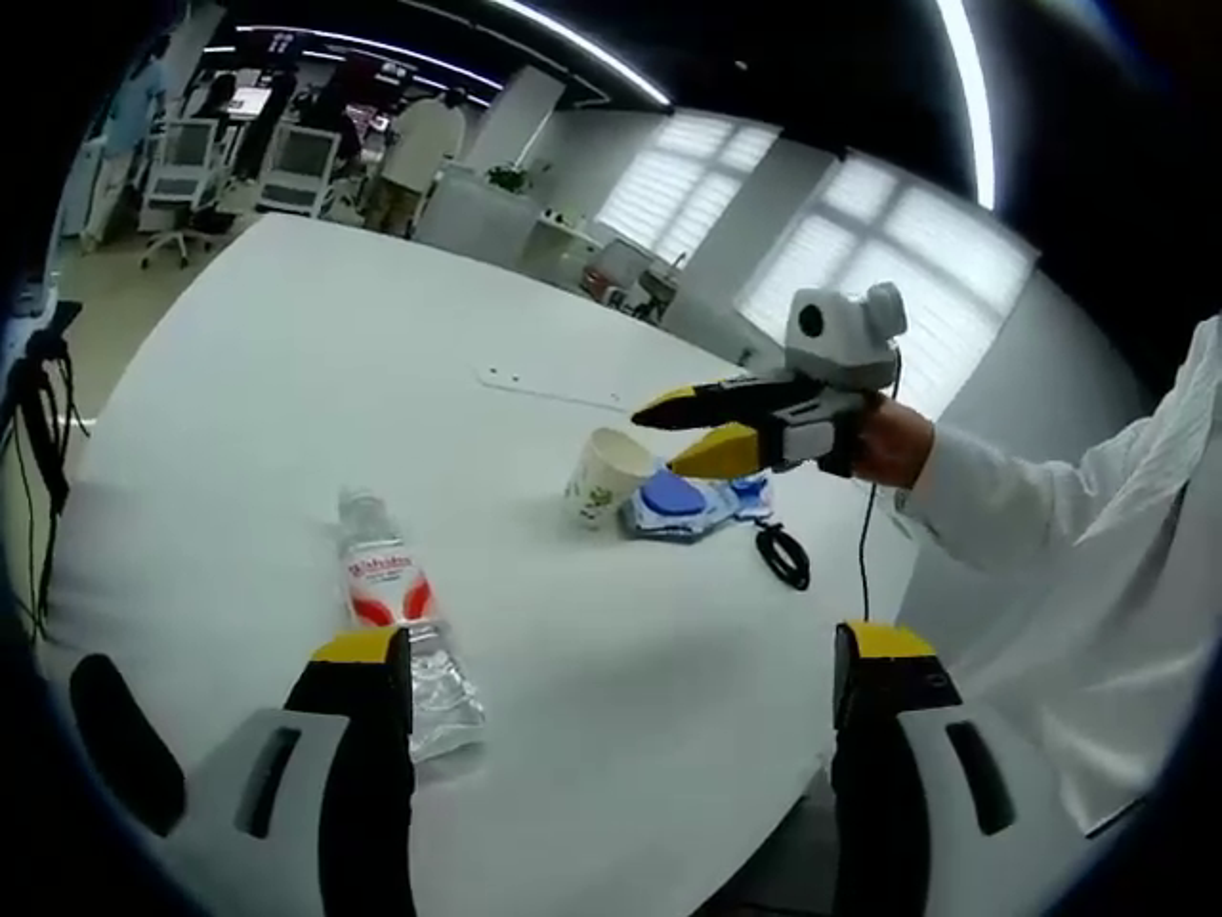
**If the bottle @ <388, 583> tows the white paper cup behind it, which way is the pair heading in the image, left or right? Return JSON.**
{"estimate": "left"}

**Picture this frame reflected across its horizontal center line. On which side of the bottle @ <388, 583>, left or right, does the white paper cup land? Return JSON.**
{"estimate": "right"}

